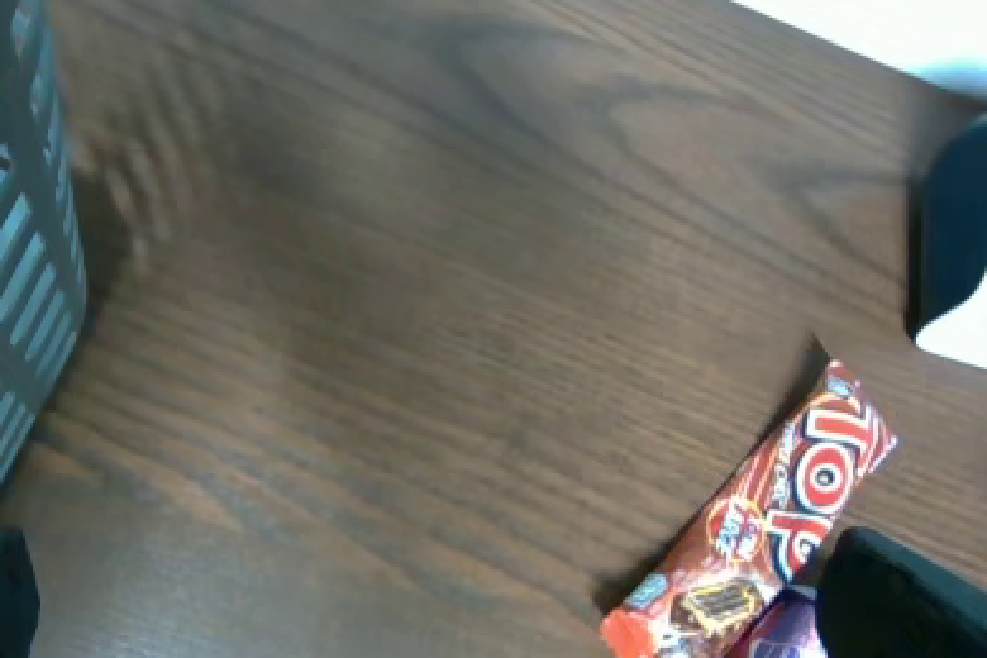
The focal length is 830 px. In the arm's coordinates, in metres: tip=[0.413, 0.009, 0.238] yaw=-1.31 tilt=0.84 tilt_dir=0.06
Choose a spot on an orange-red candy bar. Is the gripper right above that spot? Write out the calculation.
Orange-red candy bar: at (755, 535)
Going straight down, the gripper lands at: (279, 585)
Error right in the image ≈ 0.195 m
Error up in the image ≈ 0.022 m
Image right, in the arm's axes = (cos(yaw), sin(yaw)) = (cos(-1.31), sin(-1.31)) = (0.258, -0.966)
Image up, in the arm's axes = (-sin(yaw), cos(yaw)) = (0.966, 0.258)
Move = error right × image right + error up × image up = 0.195 × (0.258, -0.966) + 0.022 × (0.966, 0.258) = (0.072, -0.183) m
New position = tip + move = (0.413, 0.009) + (0.072, -0.183) = (0.485, -0.174) m
Length of the move = √(0.072² + (-0.183)²) = 0.197 m
Lined up (within 0.02 m)? 0.197 ≥ 0.02, so no
